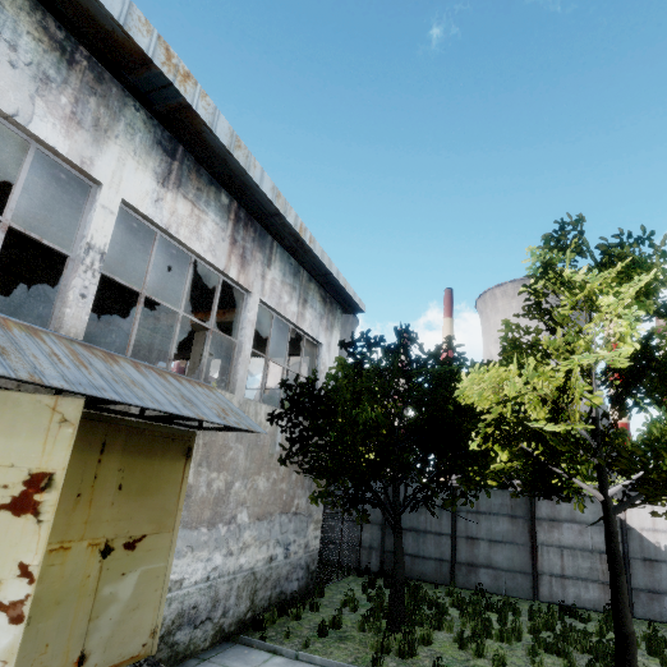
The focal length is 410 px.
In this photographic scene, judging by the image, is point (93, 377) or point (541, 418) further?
point (541, 418)

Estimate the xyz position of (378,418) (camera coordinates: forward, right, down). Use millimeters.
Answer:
(12996, 1503, 2794)

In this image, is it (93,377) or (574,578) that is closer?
(93,377)

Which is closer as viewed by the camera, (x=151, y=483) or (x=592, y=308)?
(x=151, y=483)

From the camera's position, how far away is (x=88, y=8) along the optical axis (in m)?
6.69

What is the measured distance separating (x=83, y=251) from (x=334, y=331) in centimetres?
916

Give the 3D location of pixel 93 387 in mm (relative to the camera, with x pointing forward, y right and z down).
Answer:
(5126, -2881, 684)

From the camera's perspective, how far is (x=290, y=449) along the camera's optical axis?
30.0 ft

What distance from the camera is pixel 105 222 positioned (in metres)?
7.13

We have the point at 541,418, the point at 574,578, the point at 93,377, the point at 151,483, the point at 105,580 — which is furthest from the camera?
the point at 574,578

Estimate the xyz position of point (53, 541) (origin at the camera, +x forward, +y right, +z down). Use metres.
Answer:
(5.89, -3.97, 2.98)

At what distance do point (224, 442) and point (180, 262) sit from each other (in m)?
7.09

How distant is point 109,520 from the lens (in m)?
6.66

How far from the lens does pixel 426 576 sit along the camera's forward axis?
49.7 feet

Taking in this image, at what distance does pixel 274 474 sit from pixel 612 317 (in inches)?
350

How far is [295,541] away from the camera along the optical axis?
11695mm

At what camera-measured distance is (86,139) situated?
6969 millimetres

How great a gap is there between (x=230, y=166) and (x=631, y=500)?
11113 millimetres

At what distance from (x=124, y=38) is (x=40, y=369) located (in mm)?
5548

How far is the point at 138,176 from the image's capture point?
780 centimetres

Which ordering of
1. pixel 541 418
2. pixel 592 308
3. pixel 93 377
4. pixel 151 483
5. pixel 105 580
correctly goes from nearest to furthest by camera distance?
pixel 93 377 → pixel 105 580 → pixel 151 483 → pixel 541 418 → pixel 592 308

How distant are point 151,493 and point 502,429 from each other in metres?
7.26

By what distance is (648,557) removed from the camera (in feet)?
41.2
